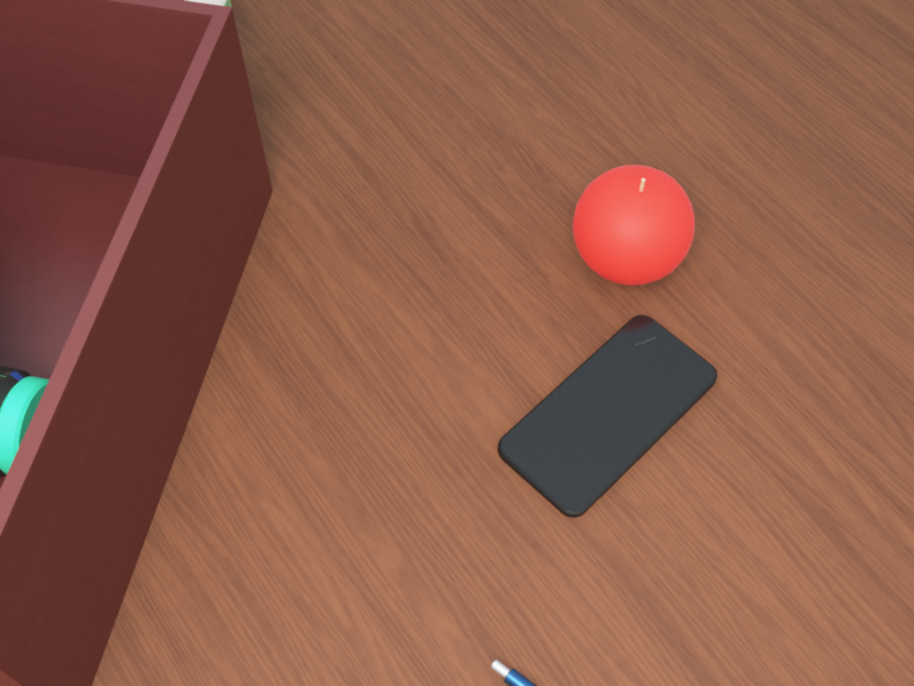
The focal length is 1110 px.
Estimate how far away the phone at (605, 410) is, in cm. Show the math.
Real size ~ 6.8 cm
Edges: (570, 375), (646, 451)
Apparent size = sqrt((646 - 570)**2 + (451 - 375)**2) = 107 px
Depth = focal length * real size / apparent size = 1110 * 6.8 / 107 = 70.5 cm
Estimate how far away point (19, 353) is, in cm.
72.5
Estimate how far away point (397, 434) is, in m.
0.70
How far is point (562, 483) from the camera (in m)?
0.67
